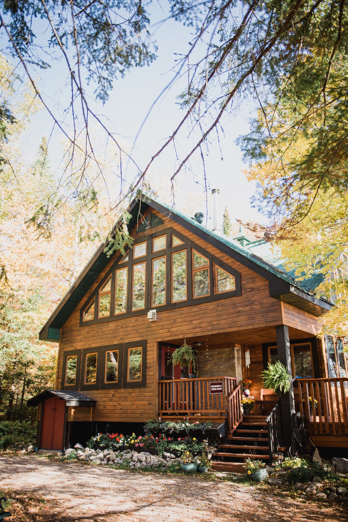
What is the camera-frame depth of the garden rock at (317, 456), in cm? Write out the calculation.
Edges: (316, 447), (318, 464)
Real size across the view ≈ 35.4 cm
Size in the image = √((318 − 316)² + (464 − 447)²) = 17 px
Focal length ≈ 410 px
Distance = focal length × real size / size in the image = 410 × 35.4 / 17 = 853.8 cm
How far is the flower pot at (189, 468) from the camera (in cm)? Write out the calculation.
Edges: (181, 467), (197, 467)
Real size across the view ≈ 33.5 cm
Size in the image = 197 − 181 = 16 px
Distance = focal length × real size / size in the image = 410 × 33.5 / 16 = 858.4 cm
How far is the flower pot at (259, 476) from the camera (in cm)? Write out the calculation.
Edges: (249, 475), (267, 475)
Real size across the view ≈ 32.5 cm
Size in the image = 267 − 249 = 18 px
Distance = focal length × real size / size in the image = 410 × 32.5 / 18 = 740.3 cm
